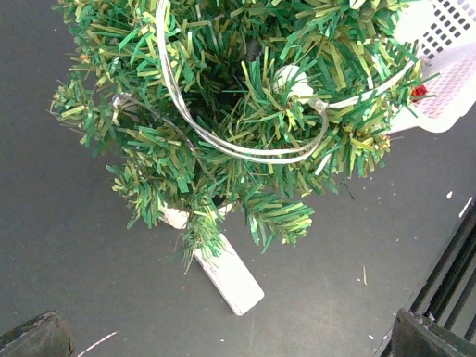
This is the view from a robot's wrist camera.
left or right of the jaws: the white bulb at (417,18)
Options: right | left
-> right
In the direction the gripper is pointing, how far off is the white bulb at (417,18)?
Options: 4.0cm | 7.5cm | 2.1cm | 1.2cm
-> 7.5cm
